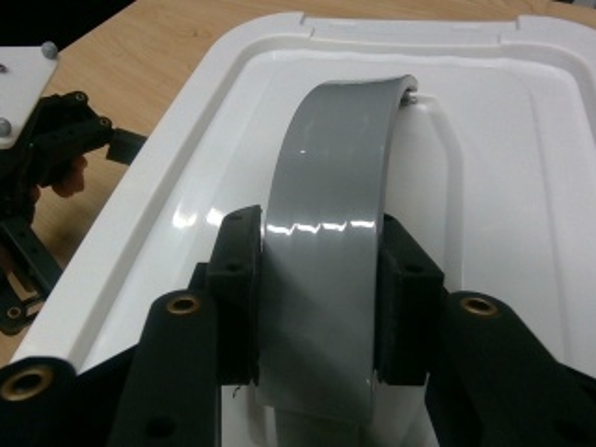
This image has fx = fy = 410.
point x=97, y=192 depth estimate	33 cm
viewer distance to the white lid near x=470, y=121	18 cm
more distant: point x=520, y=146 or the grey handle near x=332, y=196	point x=520, y=146
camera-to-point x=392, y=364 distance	8 cm
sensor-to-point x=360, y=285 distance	9 cm
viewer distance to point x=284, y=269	9 cm
